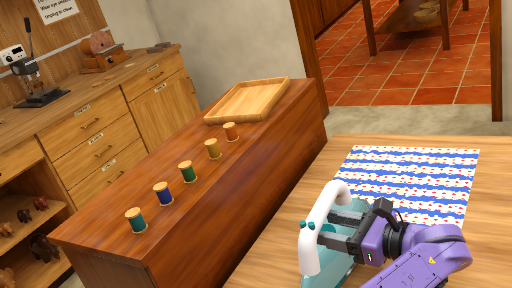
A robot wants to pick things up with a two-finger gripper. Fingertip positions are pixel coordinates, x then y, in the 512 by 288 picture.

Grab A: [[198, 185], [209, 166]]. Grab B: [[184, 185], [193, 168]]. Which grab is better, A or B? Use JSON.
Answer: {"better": "B", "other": "misses"}

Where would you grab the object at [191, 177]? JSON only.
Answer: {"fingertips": [[178, 180], [200, 172]]}

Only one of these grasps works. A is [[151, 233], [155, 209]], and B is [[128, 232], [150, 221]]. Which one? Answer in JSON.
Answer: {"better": "B", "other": "slips"}

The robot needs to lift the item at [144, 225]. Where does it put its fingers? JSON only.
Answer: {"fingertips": [[126, 231], [151, 219]]}

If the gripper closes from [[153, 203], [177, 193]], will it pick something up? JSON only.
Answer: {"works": true}

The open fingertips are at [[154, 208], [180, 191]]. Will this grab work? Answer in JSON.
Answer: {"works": true}

